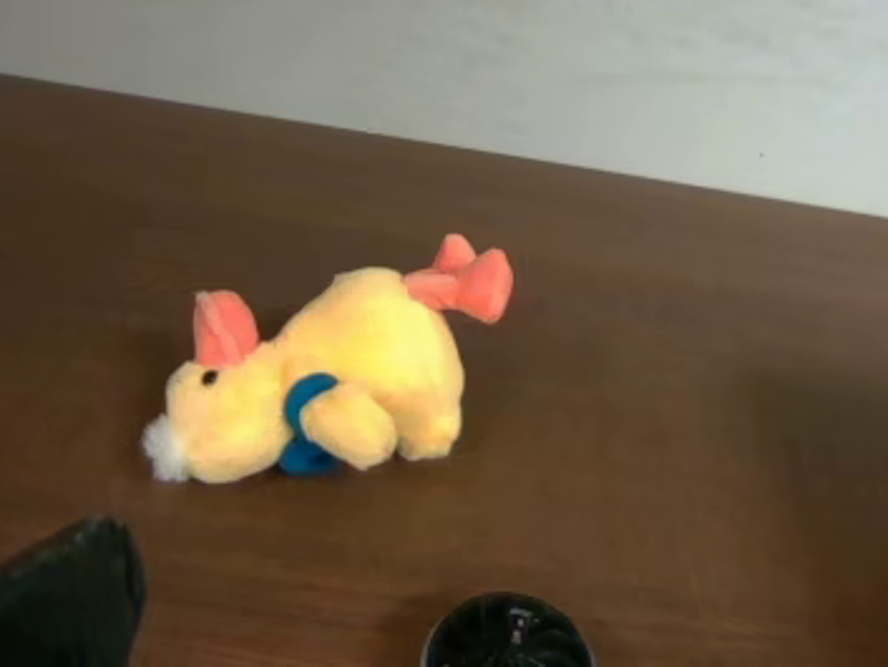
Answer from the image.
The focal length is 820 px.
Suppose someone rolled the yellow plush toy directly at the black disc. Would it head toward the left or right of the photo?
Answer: Right
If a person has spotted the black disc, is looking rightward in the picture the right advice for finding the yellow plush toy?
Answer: No
